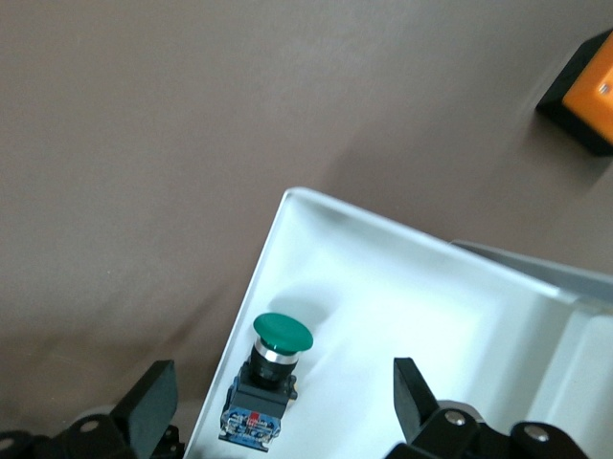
Is the closest approach of the TCP's axis to the green-capped button at (273, 369) within 10 millimetres?
=> No.
How far ahead of the fingertips, in the direction they point, is the green-capped button at (273, 369)? No need to be exact. Don't use digits.
=> Fifty-eight millimetres.
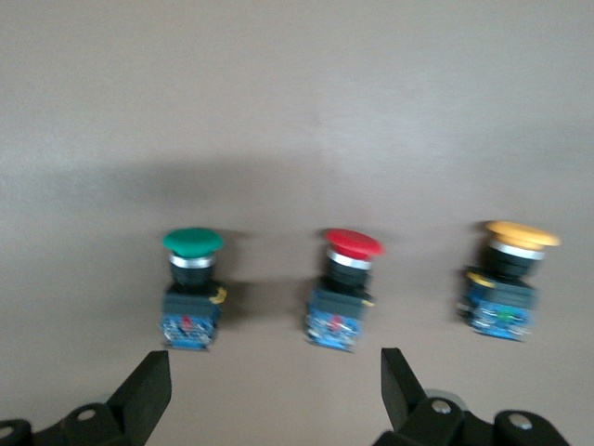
How far ahead of the fingertips, in the direction they point, is the red button at (344, 289)? No need to be exact. Don't use digits.
=> Seventy-seven millimetres.
